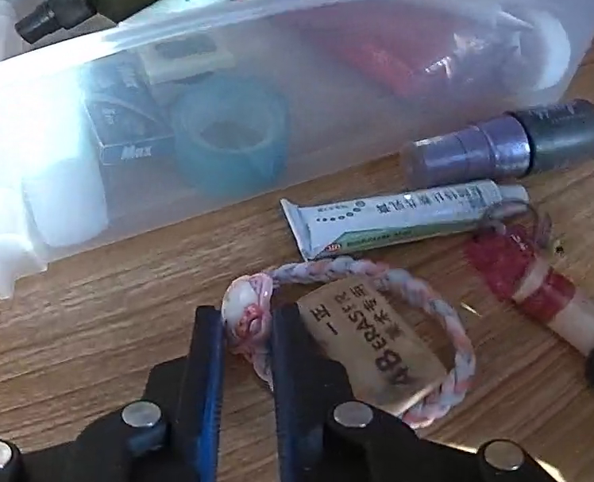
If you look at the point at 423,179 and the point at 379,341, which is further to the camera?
the point at 423,179

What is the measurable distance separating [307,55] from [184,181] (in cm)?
5.0

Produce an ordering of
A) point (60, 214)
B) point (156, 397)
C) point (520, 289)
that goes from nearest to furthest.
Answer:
point (156, 397) → point (60, 214) → point (520, 289)

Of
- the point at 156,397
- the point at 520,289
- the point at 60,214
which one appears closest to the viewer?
the point at 156,397

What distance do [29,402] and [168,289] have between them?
53 mm

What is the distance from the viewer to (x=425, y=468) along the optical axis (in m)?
0.067

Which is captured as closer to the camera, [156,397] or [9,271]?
[156,397]

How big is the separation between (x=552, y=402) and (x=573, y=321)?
0.082 feet

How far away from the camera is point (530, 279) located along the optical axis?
0.458 feet

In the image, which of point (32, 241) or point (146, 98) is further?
point (32, 241)

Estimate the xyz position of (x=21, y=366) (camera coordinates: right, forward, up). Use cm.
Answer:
(-7.7, 12.0, -3.7)

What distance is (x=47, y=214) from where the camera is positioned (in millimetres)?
119

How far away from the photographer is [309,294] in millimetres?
133

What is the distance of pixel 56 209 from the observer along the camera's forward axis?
0.390 feet

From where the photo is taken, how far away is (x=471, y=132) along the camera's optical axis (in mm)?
161

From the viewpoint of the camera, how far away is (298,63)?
116 millimetres

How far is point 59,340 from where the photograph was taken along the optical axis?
4.98 inches

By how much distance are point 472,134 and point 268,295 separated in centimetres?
9.0

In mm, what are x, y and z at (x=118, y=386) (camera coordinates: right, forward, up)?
(-47, 122, -40)

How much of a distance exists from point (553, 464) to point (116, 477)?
11.9 cm

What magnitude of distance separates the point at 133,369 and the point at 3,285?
0.048 m

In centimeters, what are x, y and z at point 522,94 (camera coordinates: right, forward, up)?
(9.7, 18.6, 6.0)

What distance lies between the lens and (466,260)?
15.3cm
